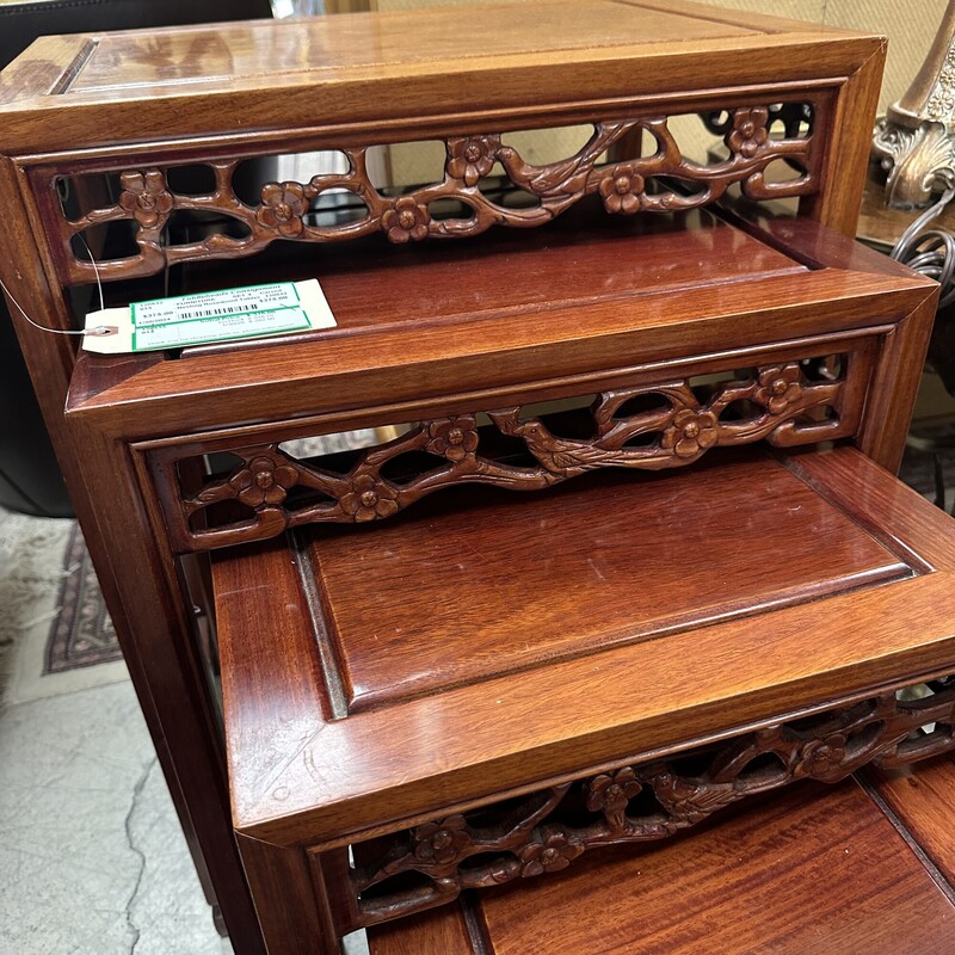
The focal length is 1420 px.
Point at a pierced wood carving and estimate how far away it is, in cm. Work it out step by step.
Position in the image: (455, 182)
Opposite edges: (61, 235), (813, 158)
Span in the image = sqrt((813 - 61)^2 + (235 - 158)^2) = 756 px
Actual span ≈ 38.3 cm
Depth = focal length * actual span / span in the image = 1420 * 38.3 / 756 = 71.9 cm
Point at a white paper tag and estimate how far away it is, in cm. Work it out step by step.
Position in the image: (210, 316)
Opposite edges: (84, 338), (327, 302)
Span in the image = sqrt((327 - 84)^2 + (338 - 302)^2) = 246 px
Actual span ≈ 12.0 cm
Depth = focal length * actual span / span in the image = 1420 * 12.0 / 246 = 69.3 cm
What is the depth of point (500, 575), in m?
0.670
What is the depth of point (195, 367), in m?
0.650
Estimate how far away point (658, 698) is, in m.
0.590
